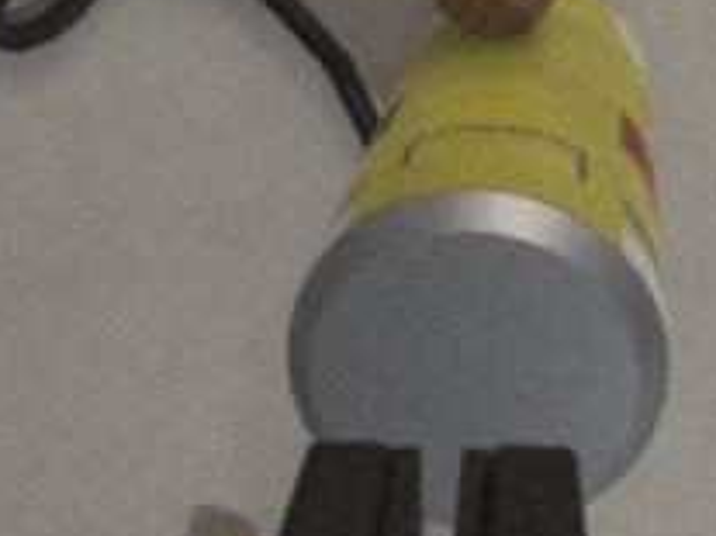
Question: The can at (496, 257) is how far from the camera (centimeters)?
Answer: Roughly 17.7 cm.

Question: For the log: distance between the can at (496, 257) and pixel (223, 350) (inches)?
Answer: ~7.1 in

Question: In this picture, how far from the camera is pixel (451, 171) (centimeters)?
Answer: The depth is 18.5 cm.

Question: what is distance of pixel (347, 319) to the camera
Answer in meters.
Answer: Somewhere near 0.185 m.

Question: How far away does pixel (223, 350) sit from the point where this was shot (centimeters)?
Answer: Maybe 34.8 cm.

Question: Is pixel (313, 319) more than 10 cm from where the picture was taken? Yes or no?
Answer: Yes

